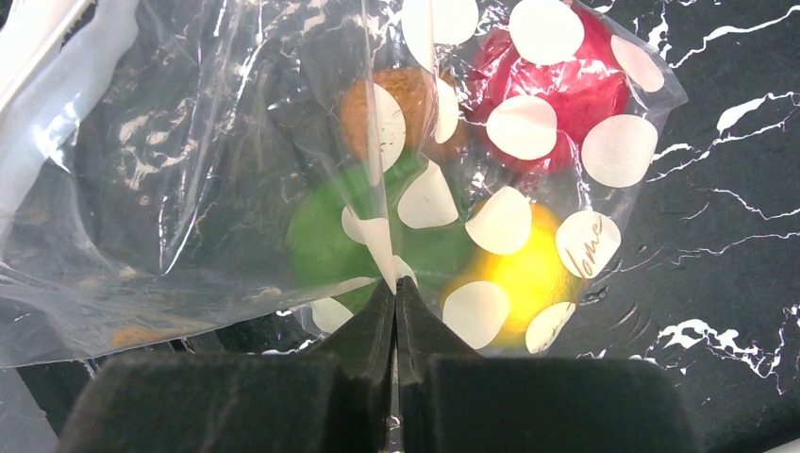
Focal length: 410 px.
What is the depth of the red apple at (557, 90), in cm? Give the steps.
True size ~ 6.2 cm
Opposite edges: (469, 118), (621, 70)
Size in pixels = sqrt((621 - 469)**2 + (118 - 70)**2) = 159 px
Distance = focal length * true size / size in pixels = 410 * 6.2 / 159 = 16.0 cm
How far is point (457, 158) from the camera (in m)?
0.164
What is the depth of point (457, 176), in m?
0.164
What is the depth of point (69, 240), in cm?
27.2
